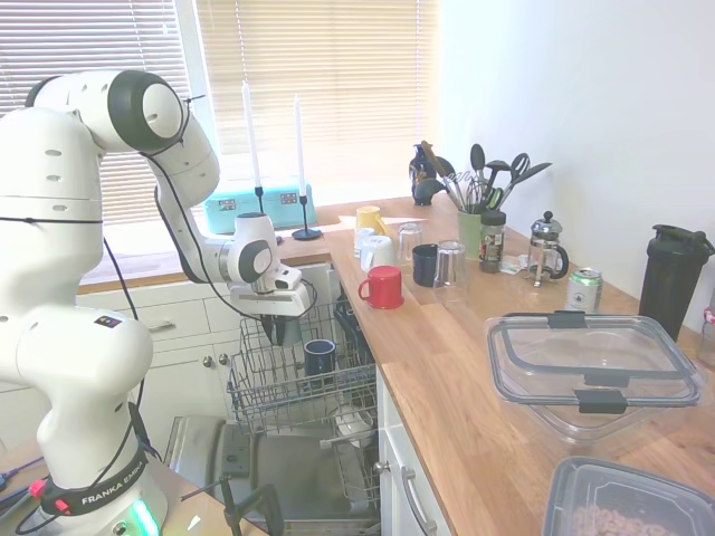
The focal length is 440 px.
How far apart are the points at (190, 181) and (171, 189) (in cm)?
4.3
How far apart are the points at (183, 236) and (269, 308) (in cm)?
28.4
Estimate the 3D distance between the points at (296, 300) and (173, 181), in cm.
40.6
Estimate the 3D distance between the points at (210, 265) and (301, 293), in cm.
22.1
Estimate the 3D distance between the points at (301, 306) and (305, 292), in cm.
3.8
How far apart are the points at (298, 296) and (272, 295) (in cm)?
7.4
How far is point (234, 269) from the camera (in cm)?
89.5
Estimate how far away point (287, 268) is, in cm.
104.7
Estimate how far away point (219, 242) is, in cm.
92.0
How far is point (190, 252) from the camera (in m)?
0.907
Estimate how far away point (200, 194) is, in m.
0.761
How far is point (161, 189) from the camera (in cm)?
77.3
